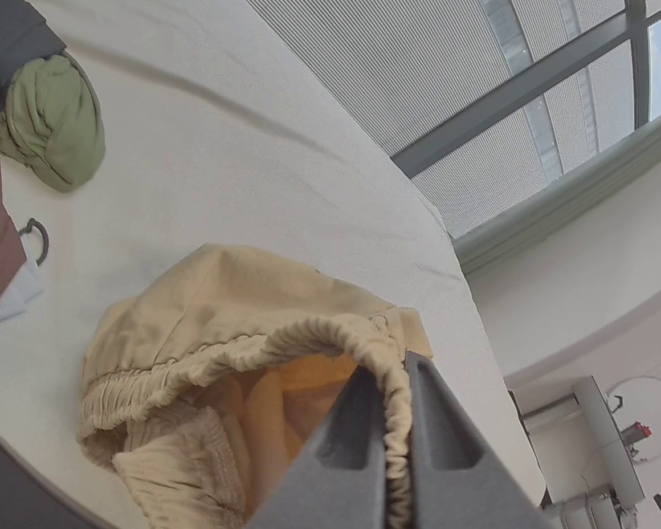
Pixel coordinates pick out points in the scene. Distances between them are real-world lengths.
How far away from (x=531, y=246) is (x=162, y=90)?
88.18 inches

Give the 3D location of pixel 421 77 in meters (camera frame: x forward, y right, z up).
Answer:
(1.122, 0.395, 0.844)

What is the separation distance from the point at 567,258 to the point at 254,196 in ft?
6.899

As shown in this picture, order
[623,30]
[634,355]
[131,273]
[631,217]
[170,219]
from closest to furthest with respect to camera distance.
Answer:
[131,273] < [170,219] < [623,30] < [631,217] < [634,355]

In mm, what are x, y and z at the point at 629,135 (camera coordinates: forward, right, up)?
(1162, 1907, 743)

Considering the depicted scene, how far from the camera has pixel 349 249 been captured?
0.588m

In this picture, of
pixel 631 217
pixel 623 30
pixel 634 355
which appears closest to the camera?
pixel 623 30

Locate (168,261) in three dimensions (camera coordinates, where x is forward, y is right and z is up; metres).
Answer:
(0.288, -0.162, -0.002)

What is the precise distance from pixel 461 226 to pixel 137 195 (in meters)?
1.824

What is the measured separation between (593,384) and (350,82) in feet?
8.002

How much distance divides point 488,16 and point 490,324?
6.206ft

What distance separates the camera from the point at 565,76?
0.943 meters

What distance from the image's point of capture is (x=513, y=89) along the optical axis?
1091 millimetres

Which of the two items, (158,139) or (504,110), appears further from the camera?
(504,110)

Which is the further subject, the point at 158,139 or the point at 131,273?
the point at 158,139

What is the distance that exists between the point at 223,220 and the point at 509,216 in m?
1.788

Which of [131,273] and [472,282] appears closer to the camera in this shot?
[131,273]

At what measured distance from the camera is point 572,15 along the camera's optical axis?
78.1cm

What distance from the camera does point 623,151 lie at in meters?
1.187

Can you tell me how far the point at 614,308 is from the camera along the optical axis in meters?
1.344

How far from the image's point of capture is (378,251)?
2.282 ft

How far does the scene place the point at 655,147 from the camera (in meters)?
1.132

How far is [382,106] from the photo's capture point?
49.06 inches
